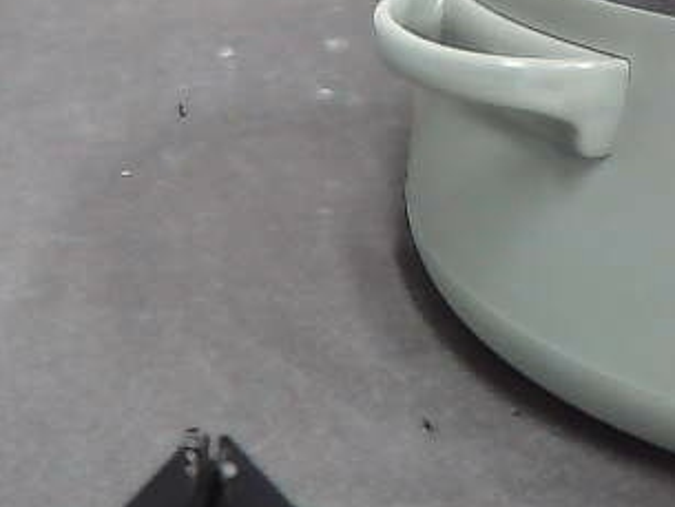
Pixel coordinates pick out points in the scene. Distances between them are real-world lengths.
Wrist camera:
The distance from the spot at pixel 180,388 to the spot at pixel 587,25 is 17 centimetres.
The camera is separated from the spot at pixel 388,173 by 46 centimetres.
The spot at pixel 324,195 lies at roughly 44 centimetres from the camera.
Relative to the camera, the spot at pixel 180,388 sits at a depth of 33 centimetres.
